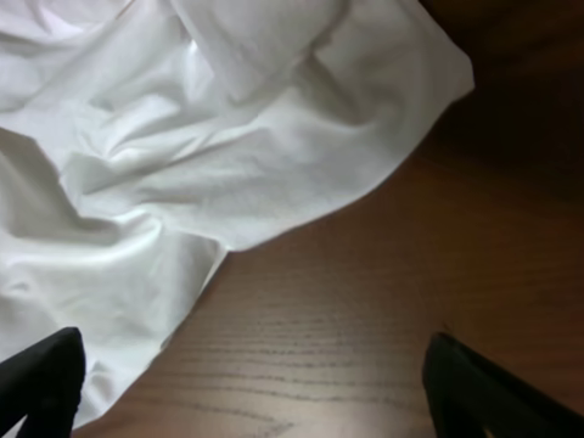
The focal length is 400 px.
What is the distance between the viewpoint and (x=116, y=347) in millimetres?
236

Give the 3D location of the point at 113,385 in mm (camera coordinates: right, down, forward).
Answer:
(-115, 107, 244)

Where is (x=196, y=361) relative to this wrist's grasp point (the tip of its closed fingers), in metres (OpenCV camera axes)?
(-0.051, 0.055, 0.148)

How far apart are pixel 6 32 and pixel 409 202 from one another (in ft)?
0.895

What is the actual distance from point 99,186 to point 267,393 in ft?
0.522

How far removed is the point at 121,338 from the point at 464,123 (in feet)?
0.763

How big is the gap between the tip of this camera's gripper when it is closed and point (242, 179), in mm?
129

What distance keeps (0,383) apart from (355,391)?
0.653ft

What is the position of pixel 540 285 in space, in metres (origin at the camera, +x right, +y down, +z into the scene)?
(0.125, 0.034, 0.212)

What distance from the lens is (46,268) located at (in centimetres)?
24.0

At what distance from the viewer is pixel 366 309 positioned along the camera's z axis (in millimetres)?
226

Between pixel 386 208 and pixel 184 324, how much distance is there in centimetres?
14.0

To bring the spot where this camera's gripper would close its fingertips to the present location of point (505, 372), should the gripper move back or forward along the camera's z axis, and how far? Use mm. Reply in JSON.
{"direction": "back", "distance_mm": 17}

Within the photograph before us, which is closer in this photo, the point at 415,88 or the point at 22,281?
the point at 415,88

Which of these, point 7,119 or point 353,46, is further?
point 7,119

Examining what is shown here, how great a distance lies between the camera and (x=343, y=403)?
0.751ft

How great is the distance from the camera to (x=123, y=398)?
0.825 ft

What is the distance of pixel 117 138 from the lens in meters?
0.222

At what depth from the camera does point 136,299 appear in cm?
23.4

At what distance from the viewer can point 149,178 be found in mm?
218

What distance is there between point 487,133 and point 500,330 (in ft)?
0.336

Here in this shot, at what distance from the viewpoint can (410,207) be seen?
0.220 metres

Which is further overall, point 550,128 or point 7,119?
point 7,119

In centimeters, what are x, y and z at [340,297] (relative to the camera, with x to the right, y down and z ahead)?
(2.7, 4.4, 22.8)

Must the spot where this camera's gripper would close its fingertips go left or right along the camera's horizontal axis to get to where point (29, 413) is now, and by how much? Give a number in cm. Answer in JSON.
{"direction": "left", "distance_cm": 4.2}
